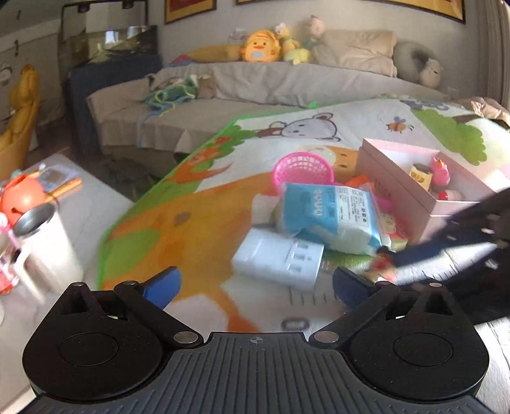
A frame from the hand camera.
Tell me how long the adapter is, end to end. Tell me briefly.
Around 0.079 meters, longest side.
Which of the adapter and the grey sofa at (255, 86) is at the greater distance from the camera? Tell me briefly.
The grey sofa is the farther one.
